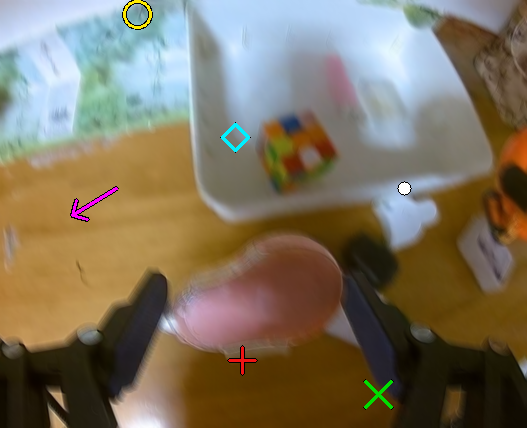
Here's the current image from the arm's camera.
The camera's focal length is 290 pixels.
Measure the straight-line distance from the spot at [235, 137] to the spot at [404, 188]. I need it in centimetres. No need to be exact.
19 cm

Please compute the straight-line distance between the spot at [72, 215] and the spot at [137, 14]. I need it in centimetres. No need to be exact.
24 cm

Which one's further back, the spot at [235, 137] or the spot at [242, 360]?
the spot at [235, 137]

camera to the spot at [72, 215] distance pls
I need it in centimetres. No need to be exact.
27 cm

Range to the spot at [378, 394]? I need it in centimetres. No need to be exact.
26 cm

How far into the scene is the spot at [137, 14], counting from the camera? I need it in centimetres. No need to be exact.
25 cm

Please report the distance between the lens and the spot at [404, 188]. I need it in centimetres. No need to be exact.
25 cm

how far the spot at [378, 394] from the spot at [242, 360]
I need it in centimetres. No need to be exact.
16 cm

